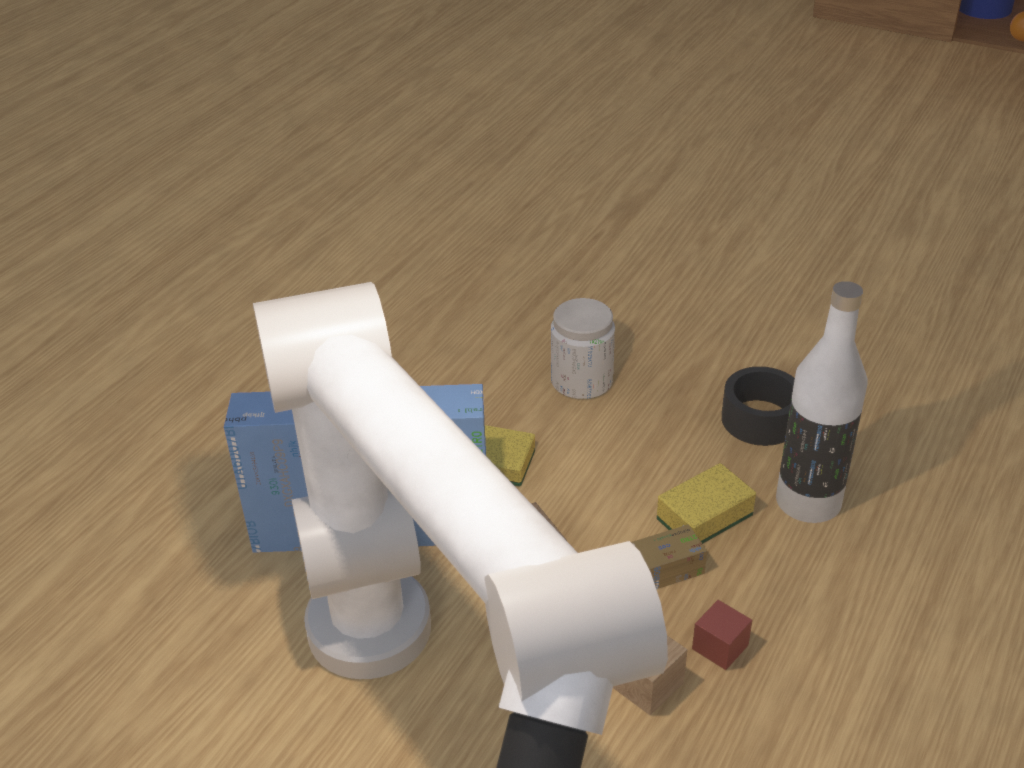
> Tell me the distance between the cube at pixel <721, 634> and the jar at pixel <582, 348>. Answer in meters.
Approximately 0.44 m.
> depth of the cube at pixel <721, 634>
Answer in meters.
1.22 m or so.
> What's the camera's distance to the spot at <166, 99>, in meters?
Roughly 2.28 m from the viewpoint.
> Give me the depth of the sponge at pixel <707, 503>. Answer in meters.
It's roughly 1.37 m from the lens.
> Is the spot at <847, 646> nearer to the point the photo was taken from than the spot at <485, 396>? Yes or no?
Yes.
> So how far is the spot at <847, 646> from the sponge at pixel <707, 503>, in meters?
approx 0.22 m
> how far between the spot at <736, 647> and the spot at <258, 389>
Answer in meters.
Roughly 0.73 m in a straight line.
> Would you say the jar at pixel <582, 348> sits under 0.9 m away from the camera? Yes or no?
No.
